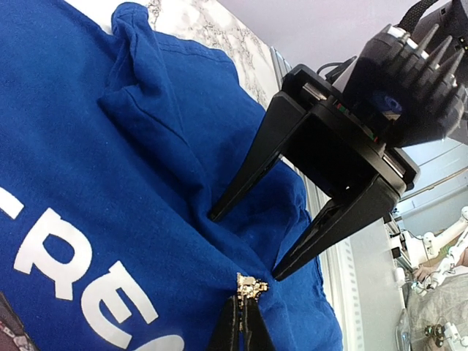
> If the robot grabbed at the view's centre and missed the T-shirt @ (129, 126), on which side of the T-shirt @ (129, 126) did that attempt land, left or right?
Right.
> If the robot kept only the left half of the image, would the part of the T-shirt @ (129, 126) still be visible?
Yes.
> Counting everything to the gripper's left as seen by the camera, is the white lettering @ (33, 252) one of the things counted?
Yes.
